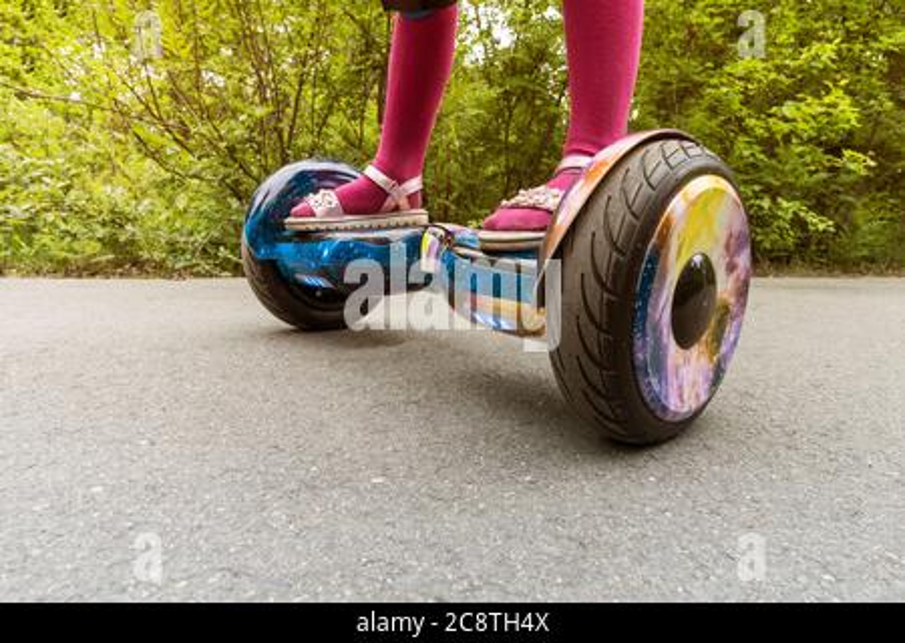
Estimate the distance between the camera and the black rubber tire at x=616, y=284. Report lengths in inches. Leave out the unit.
33
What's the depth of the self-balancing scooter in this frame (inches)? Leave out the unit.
34
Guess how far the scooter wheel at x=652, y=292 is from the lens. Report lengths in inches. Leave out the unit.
33
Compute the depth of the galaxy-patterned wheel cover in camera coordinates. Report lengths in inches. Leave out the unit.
34
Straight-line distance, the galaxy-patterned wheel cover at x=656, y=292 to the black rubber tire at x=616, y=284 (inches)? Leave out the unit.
2
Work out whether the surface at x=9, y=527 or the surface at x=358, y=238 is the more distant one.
surface at x=358, y=238
